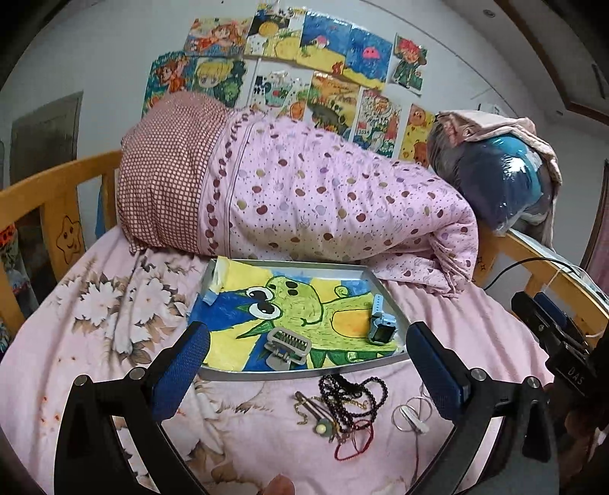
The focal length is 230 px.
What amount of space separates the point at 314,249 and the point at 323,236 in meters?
0.040

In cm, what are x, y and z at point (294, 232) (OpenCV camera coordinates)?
(-2.2, -4.5, 44.2)

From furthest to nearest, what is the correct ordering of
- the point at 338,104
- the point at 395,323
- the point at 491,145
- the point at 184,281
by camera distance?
the point at 338,104 > the point at 491,145 > the point at 184,281 > the point at 395,323

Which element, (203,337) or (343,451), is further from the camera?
(343,451)

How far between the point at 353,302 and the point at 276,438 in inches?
12.19

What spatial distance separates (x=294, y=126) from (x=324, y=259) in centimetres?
34.8

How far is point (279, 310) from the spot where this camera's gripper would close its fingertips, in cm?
28.2

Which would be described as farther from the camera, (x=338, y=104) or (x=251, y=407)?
(x=338, y=104)

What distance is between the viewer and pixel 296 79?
2.890 feet

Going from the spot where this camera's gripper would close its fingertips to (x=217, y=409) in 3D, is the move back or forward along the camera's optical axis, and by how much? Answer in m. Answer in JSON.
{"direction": "forward", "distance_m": 0.089}

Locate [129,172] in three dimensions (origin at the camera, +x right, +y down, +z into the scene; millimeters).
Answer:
(-382, -183, 374)

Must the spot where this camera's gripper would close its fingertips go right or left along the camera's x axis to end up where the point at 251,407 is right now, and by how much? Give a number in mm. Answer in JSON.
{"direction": "left", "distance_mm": 64}

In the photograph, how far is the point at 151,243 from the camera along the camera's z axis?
429mm

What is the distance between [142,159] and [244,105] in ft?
2.355

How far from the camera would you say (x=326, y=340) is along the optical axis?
36.1 cm

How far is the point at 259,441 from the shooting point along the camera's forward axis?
193mm

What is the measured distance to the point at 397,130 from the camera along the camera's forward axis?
1111mm

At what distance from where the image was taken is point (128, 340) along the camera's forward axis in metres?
0.242

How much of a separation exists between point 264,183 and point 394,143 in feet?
3.413

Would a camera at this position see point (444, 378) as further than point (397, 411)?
No

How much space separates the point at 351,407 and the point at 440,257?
448 mm

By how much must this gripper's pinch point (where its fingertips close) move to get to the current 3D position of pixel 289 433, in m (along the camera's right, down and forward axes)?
(-0.019, 0.167, 0.079)

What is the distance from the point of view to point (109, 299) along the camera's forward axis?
295mm

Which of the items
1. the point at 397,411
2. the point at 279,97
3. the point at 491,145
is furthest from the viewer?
the point at 279,97

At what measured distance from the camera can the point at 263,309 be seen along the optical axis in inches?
15.52

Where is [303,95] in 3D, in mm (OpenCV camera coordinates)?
(-9, -772, 930)

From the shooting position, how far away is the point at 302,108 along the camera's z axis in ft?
3.155
